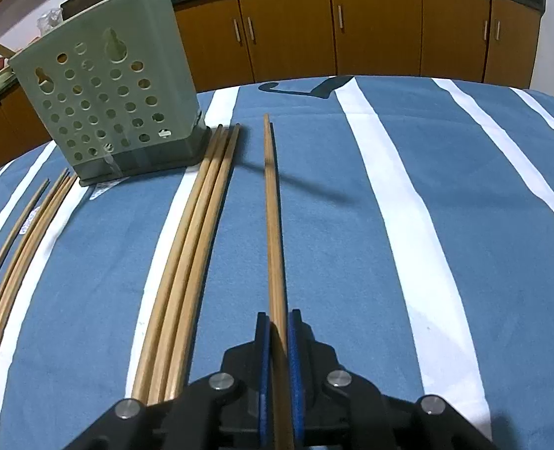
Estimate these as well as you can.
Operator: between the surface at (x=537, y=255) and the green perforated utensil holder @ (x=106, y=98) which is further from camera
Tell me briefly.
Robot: My answer is the green perforated utensil holder @ (x=106, y=98).
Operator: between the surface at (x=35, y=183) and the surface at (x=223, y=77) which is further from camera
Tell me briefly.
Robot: My answer is the surface at (x=223, y=77).
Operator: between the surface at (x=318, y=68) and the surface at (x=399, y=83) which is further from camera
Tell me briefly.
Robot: My answer is the surface at (x=318, y=68).
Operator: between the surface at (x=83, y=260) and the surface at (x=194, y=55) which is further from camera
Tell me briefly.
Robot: My answer is the surface at (x=194, y=55).
